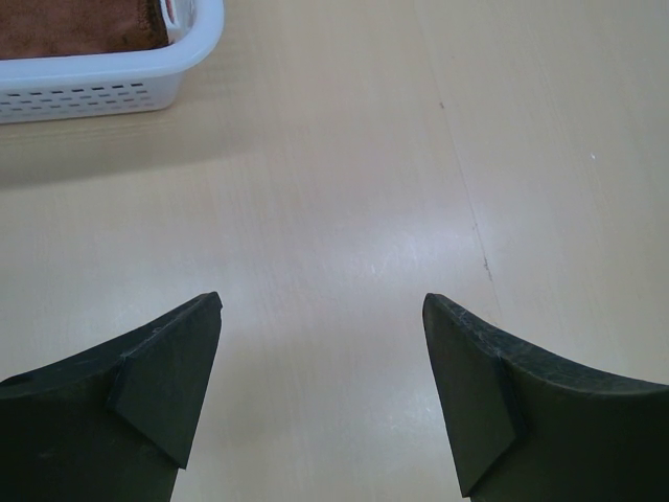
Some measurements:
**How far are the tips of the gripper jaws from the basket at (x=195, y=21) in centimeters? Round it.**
16 centimeters.

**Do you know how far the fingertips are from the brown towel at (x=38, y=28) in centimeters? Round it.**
26 centimeters.

